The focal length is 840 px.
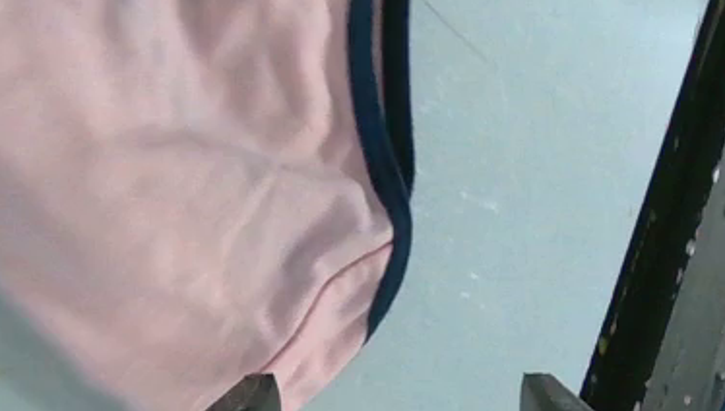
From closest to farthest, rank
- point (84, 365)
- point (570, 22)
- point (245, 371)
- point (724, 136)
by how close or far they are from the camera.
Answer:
point (84, 365) < point (245, 371) < point (570, 22) < point (724, 136)

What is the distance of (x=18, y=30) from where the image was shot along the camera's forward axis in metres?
0.169

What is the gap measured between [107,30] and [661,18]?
8.02 inches

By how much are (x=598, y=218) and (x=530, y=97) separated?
0.053 metres

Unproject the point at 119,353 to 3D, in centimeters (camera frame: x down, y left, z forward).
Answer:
(3.3, 5.3, 18.4)

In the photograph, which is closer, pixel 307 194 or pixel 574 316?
pixel 307 194

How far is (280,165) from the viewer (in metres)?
0.207

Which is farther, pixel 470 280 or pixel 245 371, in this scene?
pixel 470 280

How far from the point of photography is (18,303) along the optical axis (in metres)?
0.171

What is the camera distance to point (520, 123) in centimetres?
26.0

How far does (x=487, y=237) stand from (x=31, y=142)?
13.3cm

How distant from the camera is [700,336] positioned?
326 mm

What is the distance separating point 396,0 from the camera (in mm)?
225

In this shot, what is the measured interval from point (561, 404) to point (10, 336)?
11.2 centimetres

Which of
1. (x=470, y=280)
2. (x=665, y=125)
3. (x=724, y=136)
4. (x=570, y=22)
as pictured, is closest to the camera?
(x=470, y=280)

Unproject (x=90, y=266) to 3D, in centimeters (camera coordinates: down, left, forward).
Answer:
(1.3, 5.7, 17.9)

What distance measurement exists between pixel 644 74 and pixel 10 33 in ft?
0.696

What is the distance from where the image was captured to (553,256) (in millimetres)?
272

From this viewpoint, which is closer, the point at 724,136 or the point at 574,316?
the point at 574,316

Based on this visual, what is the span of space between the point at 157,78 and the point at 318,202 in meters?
0.049

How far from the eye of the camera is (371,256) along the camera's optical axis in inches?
8.66

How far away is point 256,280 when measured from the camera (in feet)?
0.662

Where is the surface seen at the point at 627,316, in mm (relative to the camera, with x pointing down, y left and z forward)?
(41, -98, 300)
